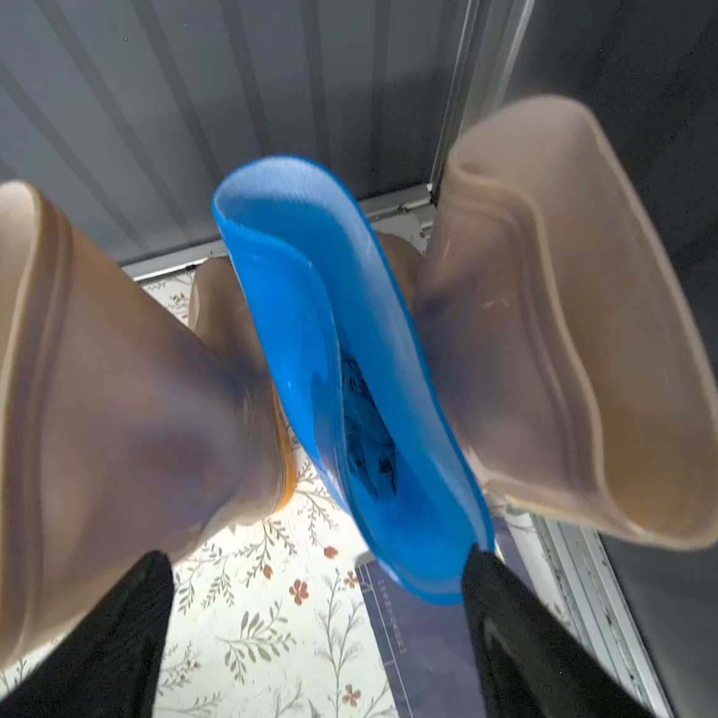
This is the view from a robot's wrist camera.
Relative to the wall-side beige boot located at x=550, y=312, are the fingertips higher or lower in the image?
lower
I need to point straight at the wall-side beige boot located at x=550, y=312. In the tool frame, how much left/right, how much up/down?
right by 0.075 meters, then up by 0.032 meters
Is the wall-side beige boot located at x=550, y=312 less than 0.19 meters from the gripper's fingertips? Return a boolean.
true
